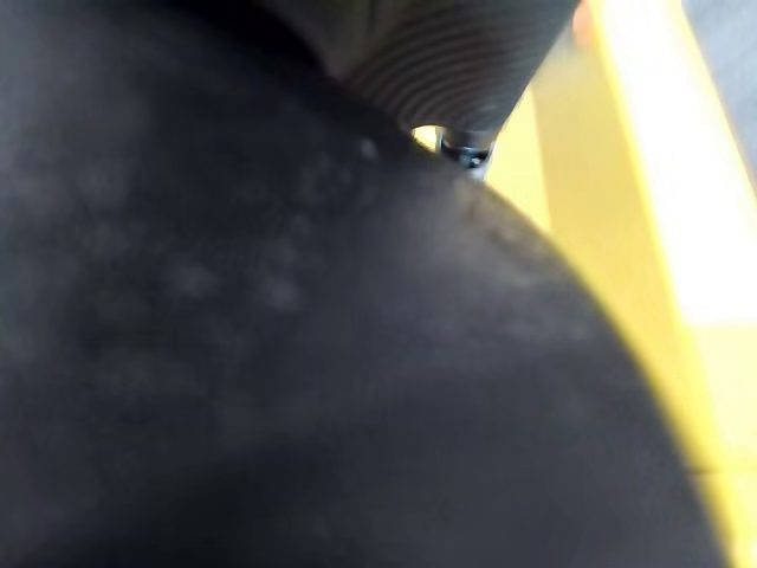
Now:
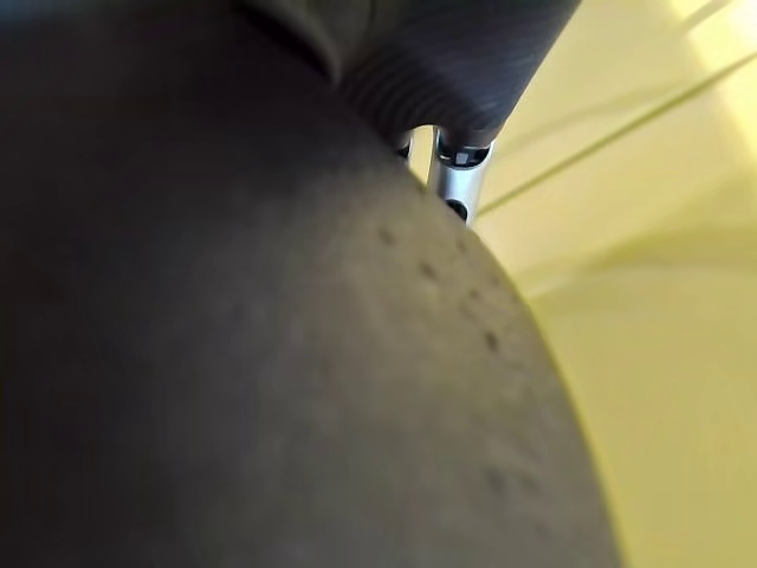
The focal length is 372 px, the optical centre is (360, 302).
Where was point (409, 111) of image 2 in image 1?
on the gripper
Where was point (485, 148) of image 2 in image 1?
on the gripper
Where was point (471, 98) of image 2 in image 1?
on the gripper
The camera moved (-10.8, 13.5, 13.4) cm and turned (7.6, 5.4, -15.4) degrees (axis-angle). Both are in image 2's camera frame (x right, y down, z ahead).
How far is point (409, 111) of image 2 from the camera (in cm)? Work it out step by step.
Same point in image 1: it moves with the camera, so can't triangulate
Depth by eye ≈ 8.1 cm
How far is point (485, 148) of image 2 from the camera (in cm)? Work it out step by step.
Same point in image 1: it moves with the camera, so can't triangulate
Depth by eye ≈ 10.4 cm
